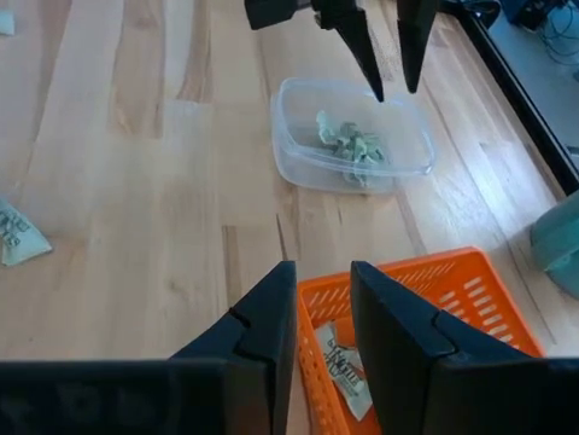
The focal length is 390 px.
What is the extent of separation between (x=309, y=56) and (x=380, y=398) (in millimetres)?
423

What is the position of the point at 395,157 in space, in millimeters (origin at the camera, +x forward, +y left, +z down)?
(394, -106, -60)

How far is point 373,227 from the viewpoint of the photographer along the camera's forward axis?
1.105 feet

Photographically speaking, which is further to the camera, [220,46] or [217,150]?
[220,46]

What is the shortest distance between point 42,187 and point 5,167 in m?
0.029

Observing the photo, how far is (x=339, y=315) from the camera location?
269 millimetres

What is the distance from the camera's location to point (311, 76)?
426mm

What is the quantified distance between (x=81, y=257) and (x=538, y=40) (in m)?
3.723

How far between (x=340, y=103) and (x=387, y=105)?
75 mm

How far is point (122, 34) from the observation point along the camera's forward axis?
372mm

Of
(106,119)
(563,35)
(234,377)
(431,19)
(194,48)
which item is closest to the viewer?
(234,377)

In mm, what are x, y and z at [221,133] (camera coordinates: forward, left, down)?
(342, 59, -73)

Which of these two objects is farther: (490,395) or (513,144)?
(513,144)

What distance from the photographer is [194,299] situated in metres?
0.257

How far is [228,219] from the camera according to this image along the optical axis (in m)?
0.298

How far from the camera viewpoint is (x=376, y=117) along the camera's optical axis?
421 mm

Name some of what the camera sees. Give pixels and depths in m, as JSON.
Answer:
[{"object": "orange tray", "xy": [440, 290], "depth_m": 0.301}]

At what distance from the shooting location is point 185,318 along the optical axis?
24.9 cm
